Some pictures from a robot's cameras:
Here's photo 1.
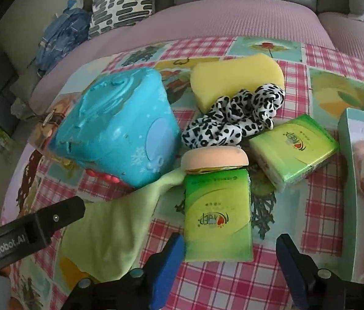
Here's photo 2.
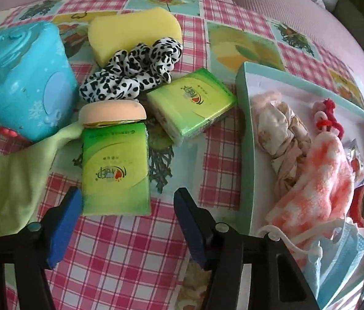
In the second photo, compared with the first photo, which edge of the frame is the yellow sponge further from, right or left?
right
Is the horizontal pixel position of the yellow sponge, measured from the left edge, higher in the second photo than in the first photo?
no
